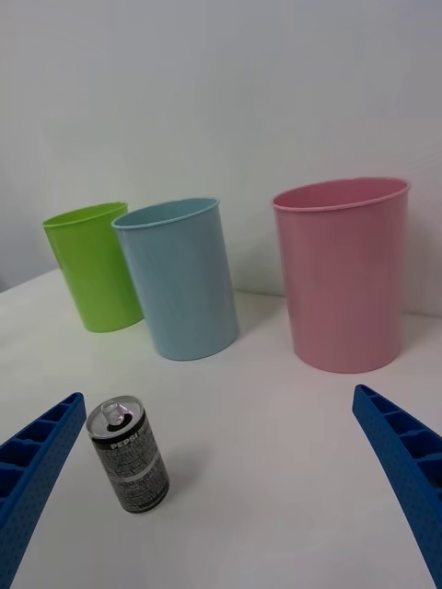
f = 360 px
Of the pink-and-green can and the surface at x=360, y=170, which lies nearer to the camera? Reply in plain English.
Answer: I can't see the pink-and-green can here.
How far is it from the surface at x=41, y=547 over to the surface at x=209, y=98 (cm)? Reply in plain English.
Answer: The straight-line distance between the surface at x=41, y=547 and the surface at x=209, y=98 is 65.9 cm.
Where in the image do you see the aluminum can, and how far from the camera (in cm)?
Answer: x=129, y=456, 31.5 cm
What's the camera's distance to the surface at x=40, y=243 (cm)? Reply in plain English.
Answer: In camera coordinates, the surface at x=40, y=243 has a depth of 120.2 cm.
